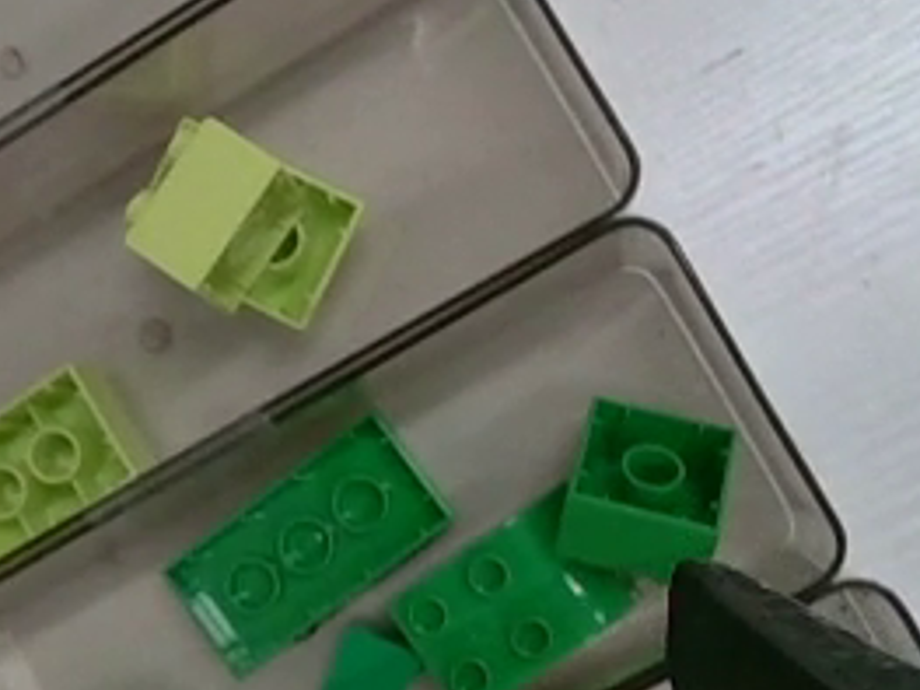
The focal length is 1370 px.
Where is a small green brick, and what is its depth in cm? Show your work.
Pixel: (648, 495)
Edge pixels: (575, 477), (722, 511)
Apparent span = √((722 − 575)² + (511 − 477)²) = 151 px
True span ≈ 3.1 cm
Distance = focal length × true span / apparent span = 1370 × 3.1 / 151 = 28.1 cm
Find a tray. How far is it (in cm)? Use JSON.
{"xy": [390, 57], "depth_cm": 32.7}
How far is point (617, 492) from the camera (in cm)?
29.1
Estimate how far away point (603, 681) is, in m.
0.311
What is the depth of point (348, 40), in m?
0.329
